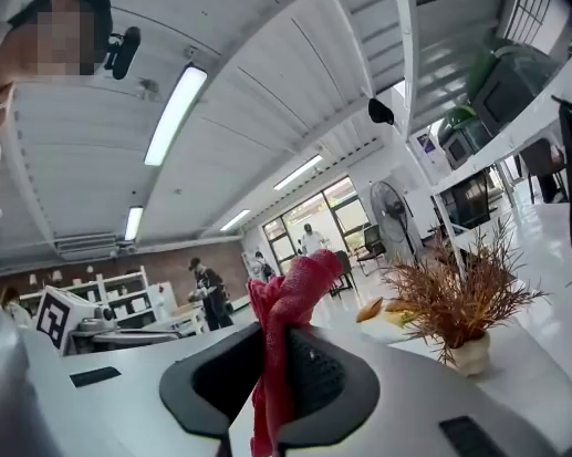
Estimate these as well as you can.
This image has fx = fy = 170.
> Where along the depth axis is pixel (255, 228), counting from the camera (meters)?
~5.42 m
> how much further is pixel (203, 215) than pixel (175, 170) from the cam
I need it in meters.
~1.76 m
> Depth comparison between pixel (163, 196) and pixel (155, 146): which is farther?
pixel (163, 196)
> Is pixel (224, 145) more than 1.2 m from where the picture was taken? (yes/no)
yes
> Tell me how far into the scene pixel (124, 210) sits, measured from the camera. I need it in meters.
~2.34 m
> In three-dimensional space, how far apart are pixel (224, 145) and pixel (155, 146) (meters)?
~1.12 m
